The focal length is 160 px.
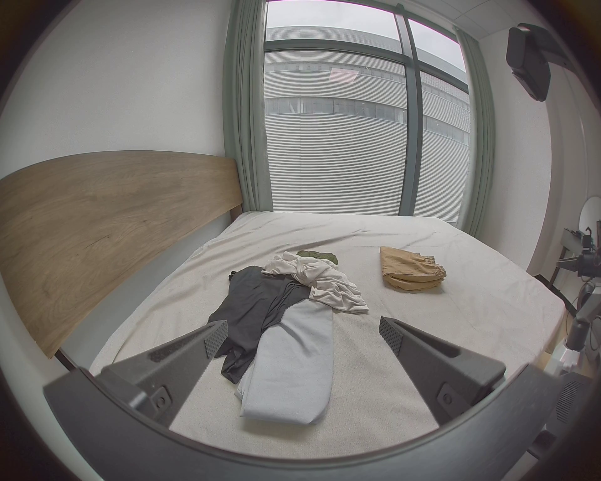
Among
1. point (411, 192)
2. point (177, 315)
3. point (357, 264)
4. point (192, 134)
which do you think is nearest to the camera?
point (177, 315)

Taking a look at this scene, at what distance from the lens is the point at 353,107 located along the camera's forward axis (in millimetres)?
1163

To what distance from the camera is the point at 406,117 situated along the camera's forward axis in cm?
115.9

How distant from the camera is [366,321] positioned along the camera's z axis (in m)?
0.391

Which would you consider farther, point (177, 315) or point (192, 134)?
point (192, 134)

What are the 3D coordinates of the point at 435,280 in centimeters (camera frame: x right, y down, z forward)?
(48.6, 14.2, 46.8)

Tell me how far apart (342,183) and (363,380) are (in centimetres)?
145.4

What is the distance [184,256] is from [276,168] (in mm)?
1074

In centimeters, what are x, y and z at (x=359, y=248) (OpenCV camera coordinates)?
(29.2, 3.8, 76.4)

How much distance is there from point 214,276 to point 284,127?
1.340 metres

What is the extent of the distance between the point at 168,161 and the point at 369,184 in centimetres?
152.5

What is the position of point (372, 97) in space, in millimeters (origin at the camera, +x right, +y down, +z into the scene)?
(673, -1319, 1109)

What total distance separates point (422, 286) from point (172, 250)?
3.196 feet

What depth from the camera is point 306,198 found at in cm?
147.7

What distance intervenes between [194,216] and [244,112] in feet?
3.056

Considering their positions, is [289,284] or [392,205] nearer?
[289,284]

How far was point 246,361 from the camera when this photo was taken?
267 millimetres

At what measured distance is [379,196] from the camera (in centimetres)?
147.0

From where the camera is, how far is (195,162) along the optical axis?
2.358 ft

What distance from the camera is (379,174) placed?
4.566 feet

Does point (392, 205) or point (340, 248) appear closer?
point (340, 248)

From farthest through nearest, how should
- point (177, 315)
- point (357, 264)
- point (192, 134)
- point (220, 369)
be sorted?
1. point (192, 134)
2. point (357, 264)
3. point (177, 315)
4. point (220, 369)

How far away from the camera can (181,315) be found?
36.8 cm
